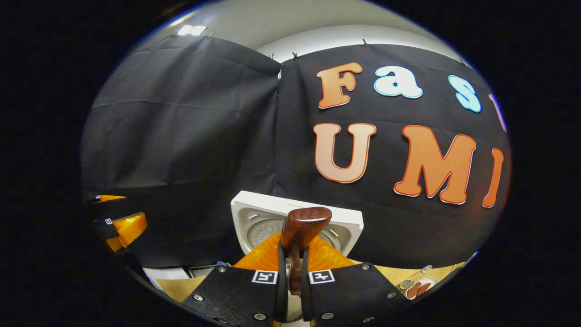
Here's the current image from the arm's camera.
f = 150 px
Next: depth of point [176, 199] minus depth of the wooden spoon located at [297, 236]. Tell me briefly.
Answer:
By about 39.6 cm.
How far is point [197, 165] away from point [371, 184]? Tell me briefly.
Answer:
I'd say 77.4 cm.
How far is point [335, 133] from where the picture was taken? Tell me briefly.
Answer:
Somewhere near 68.0 cm.
